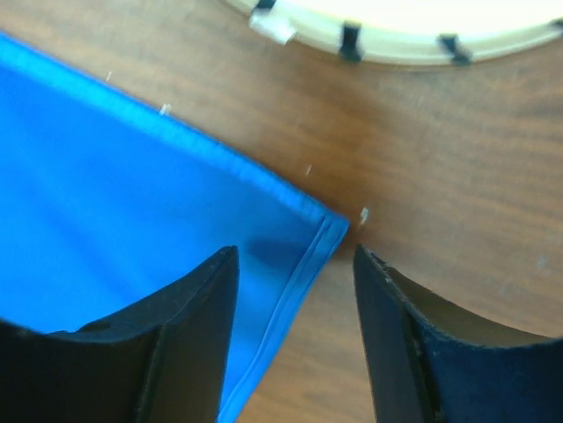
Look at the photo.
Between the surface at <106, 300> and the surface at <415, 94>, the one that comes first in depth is the surface at <415, 94>.
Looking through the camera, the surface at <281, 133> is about 14.1 centimetres away.
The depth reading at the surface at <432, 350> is 6.2 centimetres.
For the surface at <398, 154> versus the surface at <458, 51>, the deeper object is the surface at <398, 154>.
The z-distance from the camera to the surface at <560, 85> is 12.4 centimetres.
